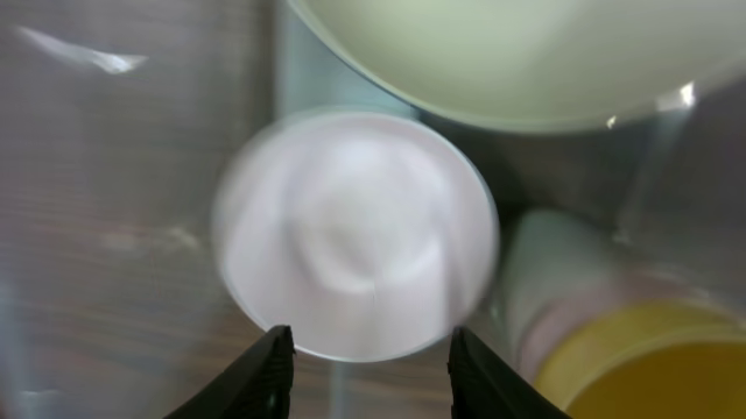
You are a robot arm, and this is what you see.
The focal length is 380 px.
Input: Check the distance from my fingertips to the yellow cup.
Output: 83 mm
